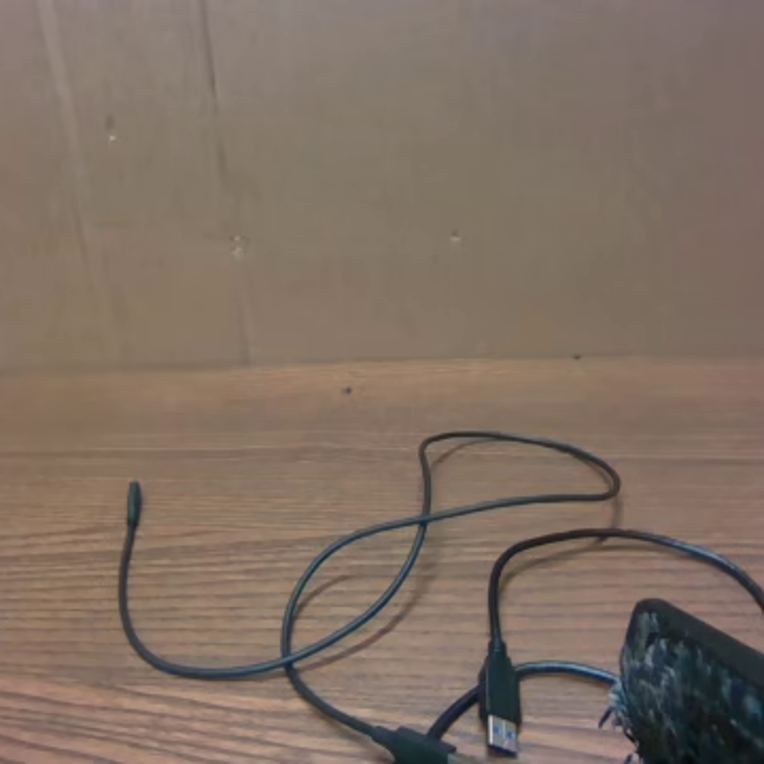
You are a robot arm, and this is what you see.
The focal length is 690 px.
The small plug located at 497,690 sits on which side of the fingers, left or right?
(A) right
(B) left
(A)
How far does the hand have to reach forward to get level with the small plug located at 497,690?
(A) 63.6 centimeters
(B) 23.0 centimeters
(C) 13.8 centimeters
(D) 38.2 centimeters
(C)
